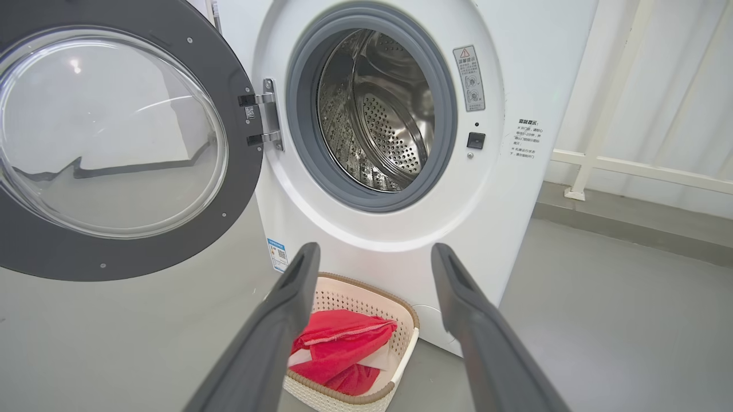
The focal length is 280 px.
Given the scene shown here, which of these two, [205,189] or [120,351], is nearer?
[205,189]

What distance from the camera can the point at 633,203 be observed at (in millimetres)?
1129

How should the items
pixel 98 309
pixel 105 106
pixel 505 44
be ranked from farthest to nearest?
pixel 98 309 > pixel 105 106 > pixel 505 44

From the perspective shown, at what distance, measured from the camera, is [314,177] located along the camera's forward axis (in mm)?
615

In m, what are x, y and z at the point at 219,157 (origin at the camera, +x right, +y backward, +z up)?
(-0.271, -0.524, 0.134)

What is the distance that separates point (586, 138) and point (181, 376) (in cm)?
155.0

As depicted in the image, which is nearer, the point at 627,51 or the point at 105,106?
the point at 105,106

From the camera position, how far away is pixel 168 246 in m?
0.519

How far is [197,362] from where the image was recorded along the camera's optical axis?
2.076 ft

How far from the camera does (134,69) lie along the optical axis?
39.2cm

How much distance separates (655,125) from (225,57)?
1.422 meters

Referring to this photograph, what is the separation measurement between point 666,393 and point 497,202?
599 mm

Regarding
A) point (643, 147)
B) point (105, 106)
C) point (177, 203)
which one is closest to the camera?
point (105, 106)

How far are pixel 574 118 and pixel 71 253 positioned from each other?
154.1 cm

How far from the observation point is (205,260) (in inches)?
37.30

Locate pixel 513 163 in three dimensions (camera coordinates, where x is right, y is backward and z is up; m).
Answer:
(0.201, -0.378, 0.088)

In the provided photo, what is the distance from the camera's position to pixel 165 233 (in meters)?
0.506

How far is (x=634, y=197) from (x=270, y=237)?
147.7cm

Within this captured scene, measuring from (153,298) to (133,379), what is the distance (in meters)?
0.259

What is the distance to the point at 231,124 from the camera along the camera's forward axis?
526 millimetres

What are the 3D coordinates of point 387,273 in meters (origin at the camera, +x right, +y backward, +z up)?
(0.049, -0.600, -0.095)

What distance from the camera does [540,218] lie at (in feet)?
3.759

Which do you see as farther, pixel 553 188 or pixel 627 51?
pixel 553 188
